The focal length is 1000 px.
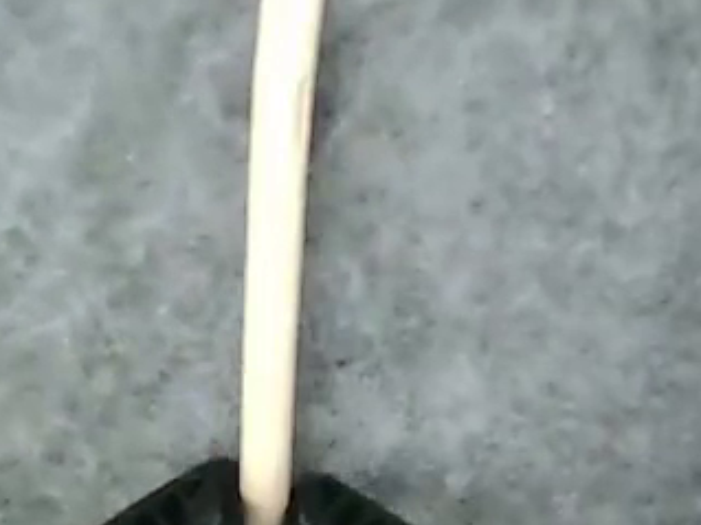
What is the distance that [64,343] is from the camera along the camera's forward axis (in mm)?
116

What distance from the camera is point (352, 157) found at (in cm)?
11.3

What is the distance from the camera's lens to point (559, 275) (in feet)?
0.395

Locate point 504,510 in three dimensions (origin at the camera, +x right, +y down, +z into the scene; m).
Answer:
(0.020, 0.033, 0.131)

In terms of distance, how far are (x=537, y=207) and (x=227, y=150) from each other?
36 millimetres

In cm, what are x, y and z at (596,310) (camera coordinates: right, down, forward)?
(3.0, 0.6, 12.3)

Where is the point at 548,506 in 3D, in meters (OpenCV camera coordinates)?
(0.026, 0.032, 0.132)

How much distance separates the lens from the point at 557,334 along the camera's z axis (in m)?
0.123

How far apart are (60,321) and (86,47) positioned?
0.032 m

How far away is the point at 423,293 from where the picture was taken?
4.67 inches

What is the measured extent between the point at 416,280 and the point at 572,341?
22 millimetres

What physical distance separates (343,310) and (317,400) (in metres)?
0.012

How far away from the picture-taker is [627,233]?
0.120m

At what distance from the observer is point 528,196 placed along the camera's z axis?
116mm

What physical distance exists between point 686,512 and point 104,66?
3.75 inches

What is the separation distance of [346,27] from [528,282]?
0.121 ft

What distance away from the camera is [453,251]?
117mm

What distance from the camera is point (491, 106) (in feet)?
0.367
